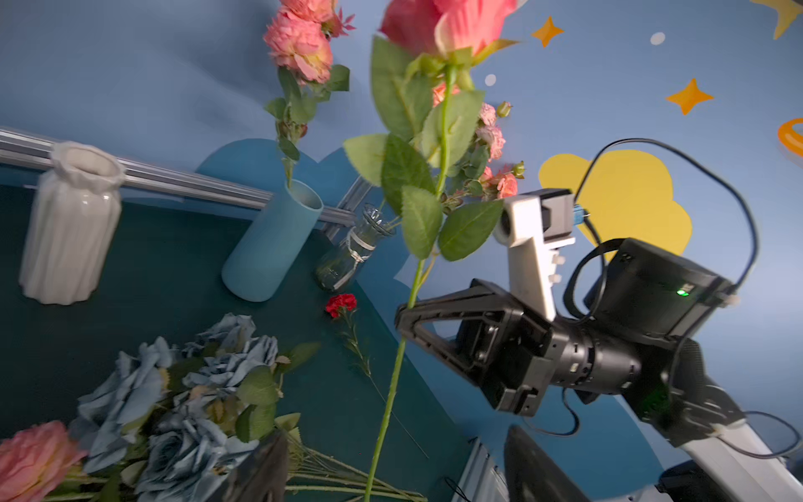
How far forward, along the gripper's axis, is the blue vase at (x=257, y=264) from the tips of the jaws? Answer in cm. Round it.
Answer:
36 centimeters.
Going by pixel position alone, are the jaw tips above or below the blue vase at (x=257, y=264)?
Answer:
Below.
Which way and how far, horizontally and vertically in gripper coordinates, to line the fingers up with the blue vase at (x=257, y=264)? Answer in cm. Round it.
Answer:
Left: 23 centimeters / down: 11 centimeters.
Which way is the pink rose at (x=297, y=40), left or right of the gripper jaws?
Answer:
Left.
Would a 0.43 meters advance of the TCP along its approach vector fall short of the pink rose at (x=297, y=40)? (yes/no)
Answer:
No.
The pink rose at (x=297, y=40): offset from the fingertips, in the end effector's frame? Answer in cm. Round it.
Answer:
Left: 11 centimeters / up: 16 centimeters / forward: 32 centimeters.
